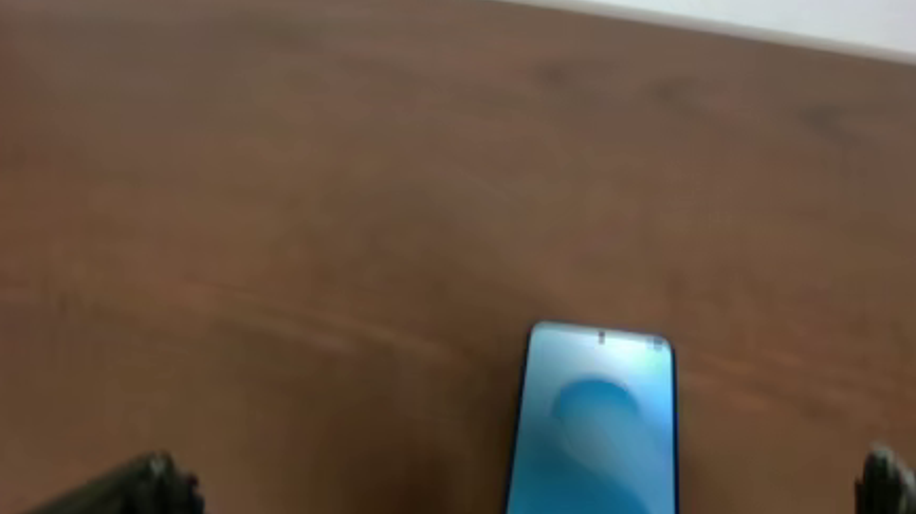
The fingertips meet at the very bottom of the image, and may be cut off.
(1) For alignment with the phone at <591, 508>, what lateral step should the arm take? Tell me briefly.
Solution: Roughly 2.5 centimetres to the right.
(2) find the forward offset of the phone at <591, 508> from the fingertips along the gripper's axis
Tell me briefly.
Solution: Approximately 14.4 centimetres.
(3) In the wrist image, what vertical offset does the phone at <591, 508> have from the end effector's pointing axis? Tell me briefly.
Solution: Should be 15.2 centimetres down.
